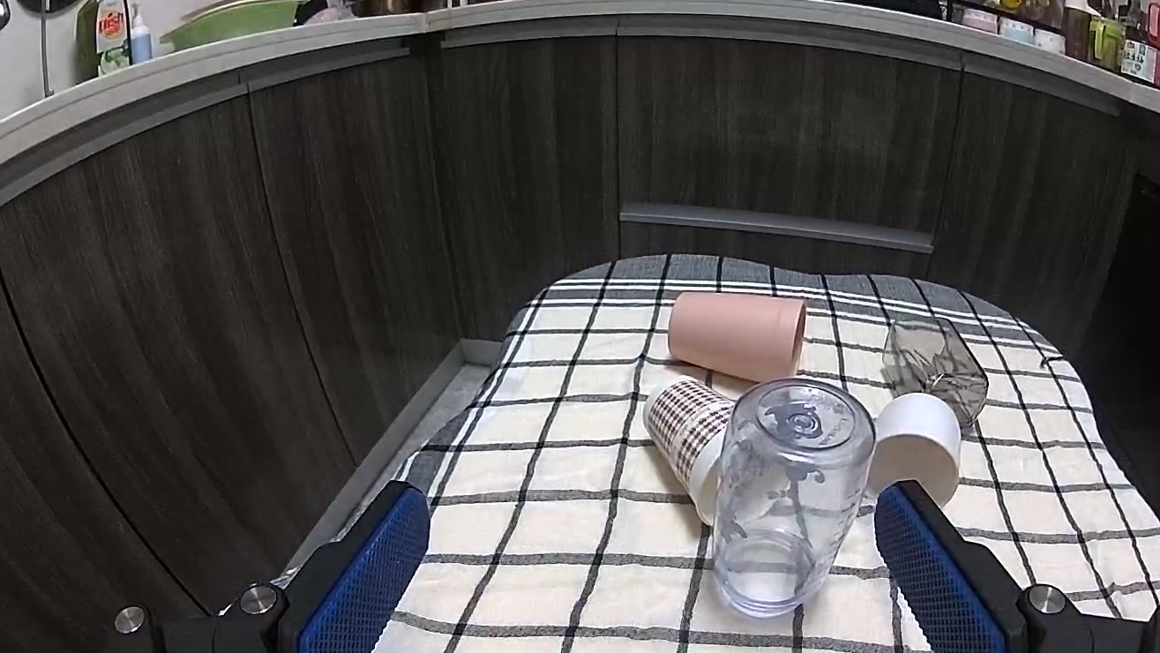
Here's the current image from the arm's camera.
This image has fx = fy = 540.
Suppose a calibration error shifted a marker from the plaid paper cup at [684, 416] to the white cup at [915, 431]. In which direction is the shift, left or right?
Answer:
right
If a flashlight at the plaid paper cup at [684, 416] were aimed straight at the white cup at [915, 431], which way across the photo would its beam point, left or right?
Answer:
right
